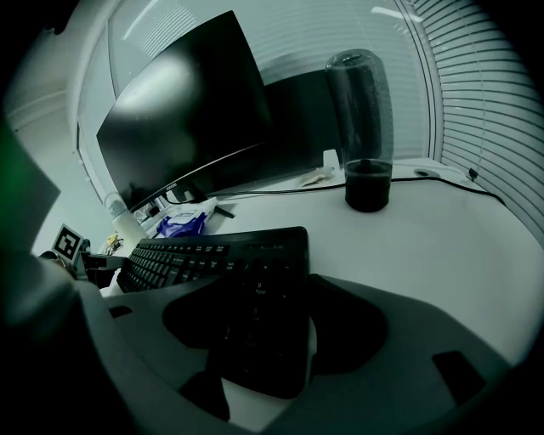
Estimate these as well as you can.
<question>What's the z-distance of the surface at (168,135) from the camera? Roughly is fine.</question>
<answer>approximately 23 cm</answer>
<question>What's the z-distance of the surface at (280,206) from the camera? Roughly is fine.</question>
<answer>approximately 25 cm</answer>
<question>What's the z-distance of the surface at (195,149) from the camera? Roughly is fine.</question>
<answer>approximately 25 cm</answer>
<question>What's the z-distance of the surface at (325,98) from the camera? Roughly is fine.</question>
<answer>approximately 23 cm</answer>
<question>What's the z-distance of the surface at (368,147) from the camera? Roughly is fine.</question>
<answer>approximately 12 cm</answer>
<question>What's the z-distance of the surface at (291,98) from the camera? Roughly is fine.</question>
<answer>approximately 24 cm</answer>
